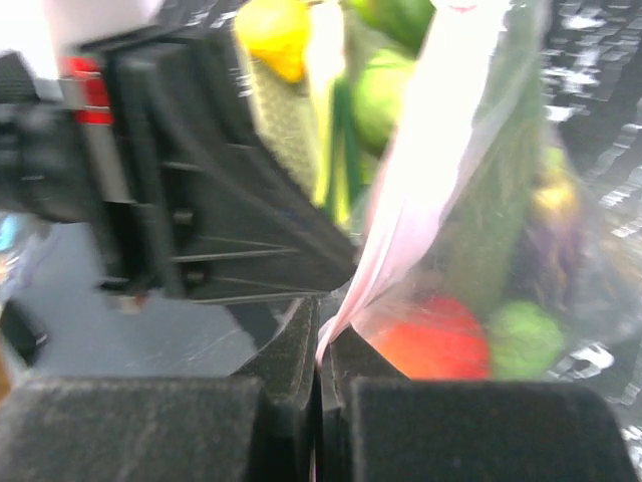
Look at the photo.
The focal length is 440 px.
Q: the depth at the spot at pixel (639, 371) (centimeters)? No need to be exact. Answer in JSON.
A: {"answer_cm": 33}
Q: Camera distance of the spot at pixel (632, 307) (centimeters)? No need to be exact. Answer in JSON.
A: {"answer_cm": 34}
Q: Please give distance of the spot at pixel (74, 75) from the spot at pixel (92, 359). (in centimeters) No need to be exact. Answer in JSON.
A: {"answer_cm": 68}
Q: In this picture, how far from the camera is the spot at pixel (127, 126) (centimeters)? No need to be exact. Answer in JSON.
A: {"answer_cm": 14}
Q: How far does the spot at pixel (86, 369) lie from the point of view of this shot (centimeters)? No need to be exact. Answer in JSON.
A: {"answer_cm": 70}
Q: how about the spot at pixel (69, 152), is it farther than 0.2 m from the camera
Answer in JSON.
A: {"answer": false}
